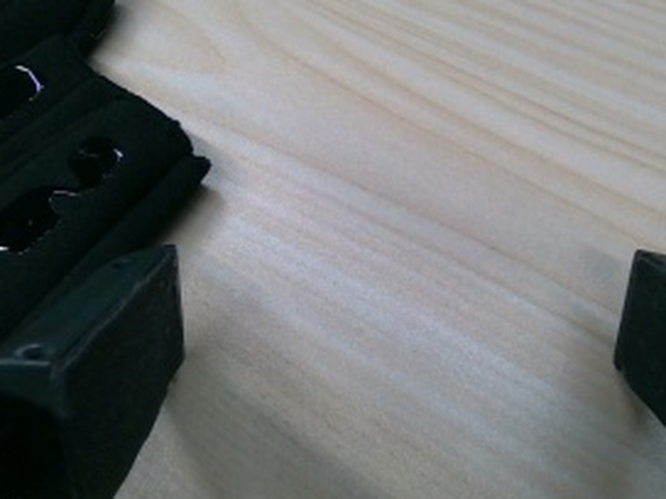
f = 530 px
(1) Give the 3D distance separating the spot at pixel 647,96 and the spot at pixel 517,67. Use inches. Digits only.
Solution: 1.3
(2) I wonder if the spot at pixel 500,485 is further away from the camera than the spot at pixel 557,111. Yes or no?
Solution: no
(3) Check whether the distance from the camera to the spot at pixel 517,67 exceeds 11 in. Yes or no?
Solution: no
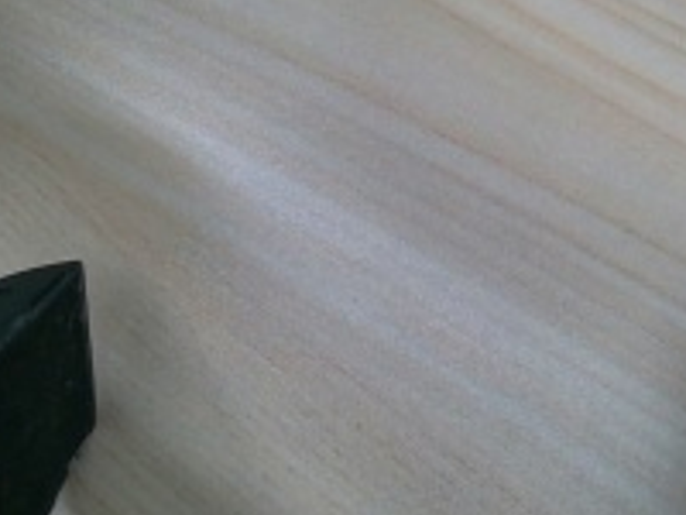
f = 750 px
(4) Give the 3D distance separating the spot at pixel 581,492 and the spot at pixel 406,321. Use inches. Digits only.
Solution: 1.3
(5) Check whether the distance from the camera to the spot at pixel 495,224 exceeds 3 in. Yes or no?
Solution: yes
